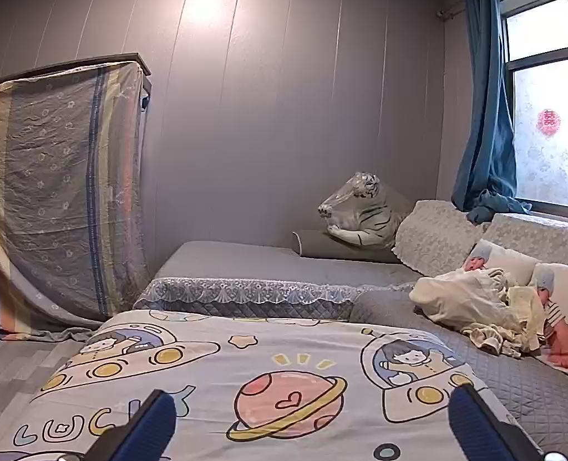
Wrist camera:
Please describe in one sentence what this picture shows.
The picture shows a bedroom with grey panelled walls, beds with quilted and cartoon space-themed covers, a white tiger plush, pillows, a cloth-draped piece of furniture and a window with a blue curtain, with two dark gripper tips at the lower edge.
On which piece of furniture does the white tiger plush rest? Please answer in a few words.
On the bed
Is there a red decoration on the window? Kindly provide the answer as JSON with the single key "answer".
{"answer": "yes"}
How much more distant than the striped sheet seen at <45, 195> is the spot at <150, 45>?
49 centimeters
